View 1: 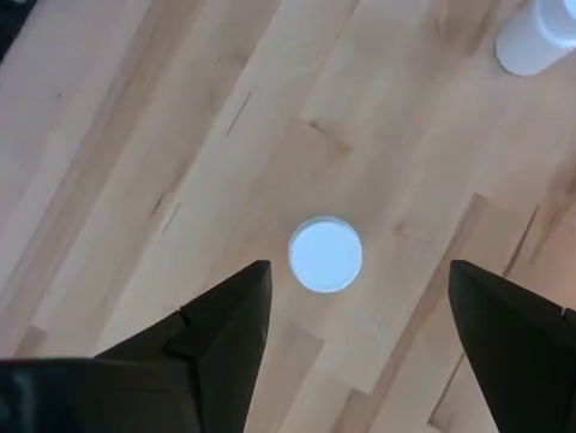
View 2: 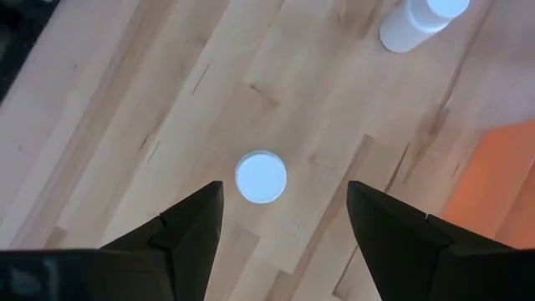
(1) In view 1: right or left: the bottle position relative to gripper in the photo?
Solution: Right.
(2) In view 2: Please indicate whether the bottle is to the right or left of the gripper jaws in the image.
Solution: Right.
